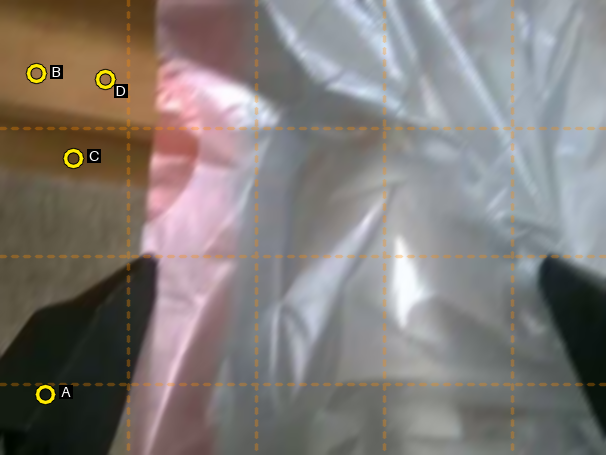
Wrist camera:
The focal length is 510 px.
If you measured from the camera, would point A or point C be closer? Point A
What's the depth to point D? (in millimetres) 420mm
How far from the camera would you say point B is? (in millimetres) 406mm
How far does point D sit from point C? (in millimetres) 58mm
